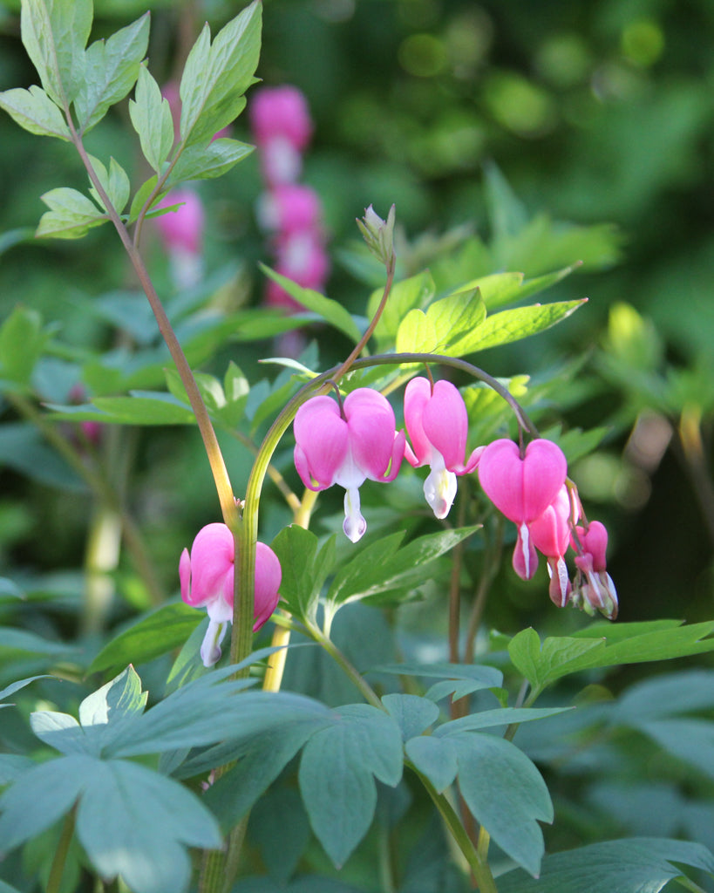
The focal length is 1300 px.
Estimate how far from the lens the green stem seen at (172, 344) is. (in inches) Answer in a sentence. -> The camera is separated from the green stem seen at (172, 344) by 11.2 in.
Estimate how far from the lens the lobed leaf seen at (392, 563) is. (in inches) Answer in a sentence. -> The camera is separated from the lobed leaf seen at (392, 563) by 11.9 in.
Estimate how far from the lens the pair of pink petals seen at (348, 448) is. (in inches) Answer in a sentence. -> The camera is separated from the pair of pink petals seen at (348, 448) by 11.3 in.
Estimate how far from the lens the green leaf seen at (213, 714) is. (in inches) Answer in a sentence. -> The camera is separated from the green leaf seen at (213, 714) by 9.8 in.
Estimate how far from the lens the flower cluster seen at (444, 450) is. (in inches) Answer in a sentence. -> The camera is separated from the flower cluster seen at (444, 450) by 11.7 in.
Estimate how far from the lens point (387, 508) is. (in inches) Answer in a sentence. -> The camera is separated from point (387, 508) by 15.0 in.
